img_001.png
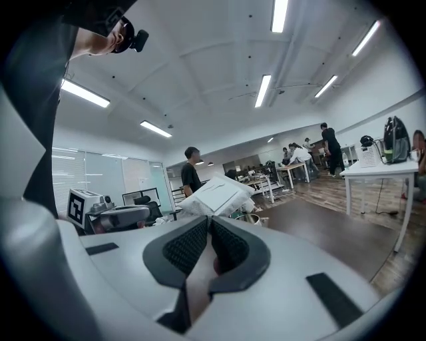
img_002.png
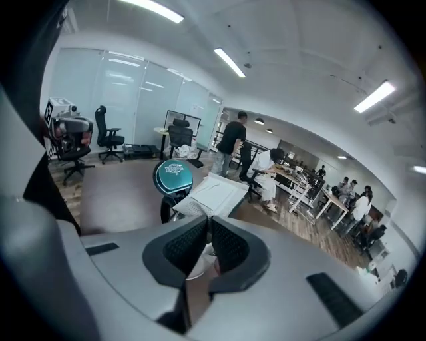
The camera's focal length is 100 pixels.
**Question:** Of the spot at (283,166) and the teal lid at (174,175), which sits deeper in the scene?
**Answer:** The spot at (283,166)

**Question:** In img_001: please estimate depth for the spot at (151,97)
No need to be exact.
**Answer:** 2.3 meters

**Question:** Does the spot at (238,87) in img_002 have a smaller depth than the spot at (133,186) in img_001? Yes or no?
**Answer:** No

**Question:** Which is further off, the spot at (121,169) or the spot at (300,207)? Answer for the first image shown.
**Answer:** The spot at (121,169)

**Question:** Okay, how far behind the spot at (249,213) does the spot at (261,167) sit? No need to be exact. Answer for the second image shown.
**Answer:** 1.1 meters

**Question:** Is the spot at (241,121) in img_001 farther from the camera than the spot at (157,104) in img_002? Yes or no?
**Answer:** Yes

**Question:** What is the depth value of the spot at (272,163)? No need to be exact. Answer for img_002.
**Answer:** 1.8 meters

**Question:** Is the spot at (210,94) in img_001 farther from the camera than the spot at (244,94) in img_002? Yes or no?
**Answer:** No

